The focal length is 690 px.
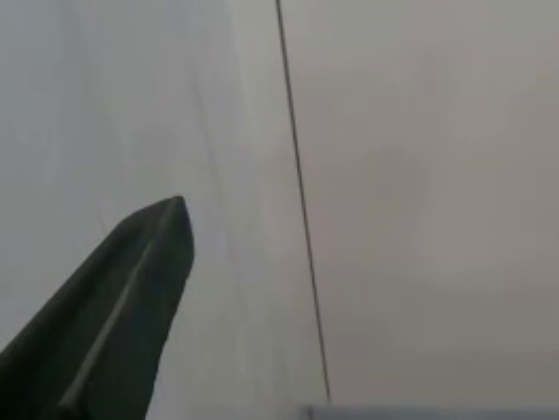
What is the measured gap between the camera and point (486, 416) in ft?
2.529

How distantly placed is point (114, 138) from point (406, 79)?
0.236 meters

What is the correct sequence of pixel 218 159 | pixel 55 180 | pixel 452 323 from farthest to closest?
pixel 452 323 → pixel 218 159 → pixel 55 180

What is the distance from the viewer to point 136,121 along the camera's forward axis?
298mm

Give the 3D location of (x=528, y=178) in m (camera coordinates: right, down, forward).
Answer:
(0.184, -0.024, 0.488)

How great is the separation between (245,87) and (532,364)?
376 millimetres

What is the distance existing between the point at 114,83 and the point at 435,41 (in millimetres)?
232

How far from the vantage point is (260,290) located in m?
0.547

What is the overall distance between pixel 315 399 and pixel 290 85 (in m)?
0.357

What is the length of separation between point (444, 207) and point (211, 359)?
212 mm

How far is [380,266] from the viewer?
1.846 ft

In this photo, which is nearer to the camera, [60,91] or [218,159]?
[60,91]

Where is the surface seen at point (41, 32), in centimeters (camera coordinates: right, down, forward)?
(-7.1, -5.3, 22.6)

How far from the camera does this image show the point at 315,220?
21.35 inches

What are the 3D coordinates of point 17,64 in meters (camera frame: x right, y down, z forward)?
(-0.073, -0.041, 0.214)

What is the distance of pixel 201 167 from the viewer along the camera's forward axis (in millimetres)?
387

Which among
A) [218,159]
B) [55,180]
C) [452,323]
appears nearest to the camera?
[55,180]

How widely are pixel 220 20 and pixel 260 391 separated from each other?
0.282 meters

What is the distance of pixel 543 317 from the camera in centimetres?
58.4

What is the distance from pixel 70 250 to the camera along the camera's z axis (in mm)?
248

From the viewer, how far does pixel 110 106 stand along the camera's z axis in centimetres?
27.3

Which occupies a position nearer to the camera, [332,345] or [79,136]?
[79,136]

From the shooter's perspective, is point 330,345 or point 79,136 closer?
point 79,136
